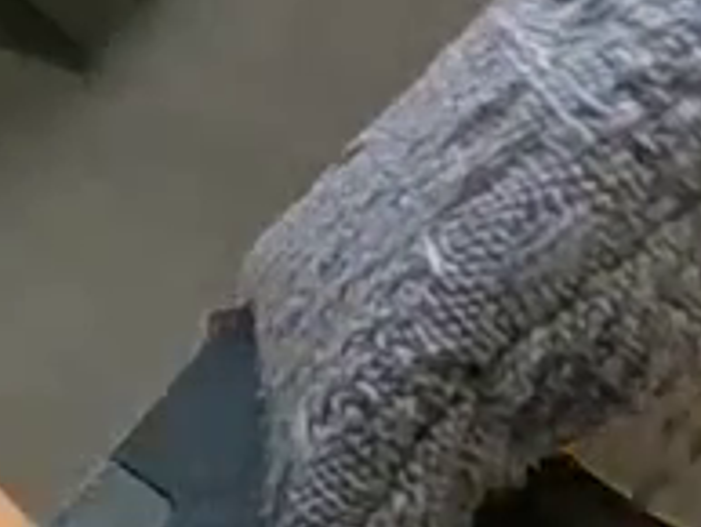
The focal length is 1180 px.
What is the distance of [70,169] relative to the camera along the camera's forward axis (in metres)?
0.25

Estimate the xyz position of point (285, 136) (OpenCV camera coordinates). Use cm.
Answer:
(-1.4, -2.7, 24.3)

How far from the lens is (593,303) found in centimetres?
7.3

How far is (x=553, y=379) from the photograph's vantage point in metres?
0.07

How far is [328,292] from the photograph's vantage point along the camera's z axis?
0.08 meters

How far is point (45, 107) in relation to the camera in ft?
0.82

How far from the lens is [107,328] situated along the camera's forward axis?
251 millimetres

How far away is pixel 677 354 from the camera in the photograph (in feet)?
0.25

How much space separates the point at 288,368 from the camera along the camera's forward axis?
79mm

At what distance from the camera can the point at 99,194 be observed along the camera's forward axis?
250mm
